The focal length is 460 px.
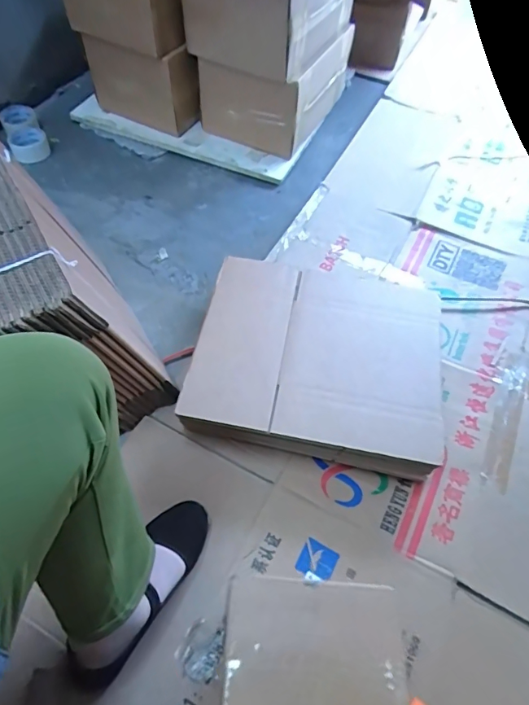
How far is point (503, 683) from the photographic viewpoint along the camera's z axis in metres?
0.588

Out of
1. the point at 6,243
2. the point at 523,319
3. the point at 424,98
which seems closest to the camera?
the point at 6,243

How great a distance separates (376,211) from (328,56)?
16.33 inches

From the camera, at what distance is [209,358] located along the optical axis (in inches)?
28.65

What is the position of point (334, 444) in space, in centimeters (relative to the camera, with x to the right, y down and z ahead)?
(10.3, 13.5, 67.9)

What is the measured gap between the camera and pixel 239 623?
1.275 feet

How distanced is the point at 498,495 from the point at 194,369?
50.7 cm

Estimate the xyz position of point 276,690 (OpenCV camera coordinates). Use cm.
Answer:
(0.9, 26.5, 36.3)

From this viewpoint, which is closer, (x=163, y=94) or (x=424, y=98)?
(x=163, y=94)

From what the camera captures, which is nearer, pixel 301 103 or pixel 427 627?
pixel 427 627

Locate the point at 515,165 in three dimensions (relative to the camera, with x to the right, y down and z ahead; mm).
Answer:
(649, -482, 1198)

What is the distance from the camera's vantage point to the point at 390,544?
68.1cm

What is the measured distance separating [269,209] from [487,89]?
36.75 inches

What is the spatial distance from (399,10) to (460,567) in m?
1.414

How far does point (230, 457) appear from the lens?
740 millimetres

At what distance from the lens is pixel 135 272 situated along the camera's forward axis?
95.6 centimetres

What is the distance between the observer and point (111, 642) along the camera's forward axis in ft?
1.697

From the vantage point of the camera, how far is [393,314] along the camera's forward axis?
0.803 meters

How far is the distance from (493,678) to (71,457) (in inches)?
23.66

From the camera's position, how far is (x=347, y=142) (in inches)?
48.90

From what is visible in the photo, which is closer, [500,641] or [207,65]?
[500,641]

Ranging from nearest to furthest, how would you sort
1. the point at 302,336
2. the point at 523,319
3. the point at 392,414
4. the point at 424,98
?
the point at 392,414
the point at 302,336
the point at 523,319
the point at 424,98

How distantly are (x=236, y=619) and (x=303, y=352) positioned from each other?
1.412 ft
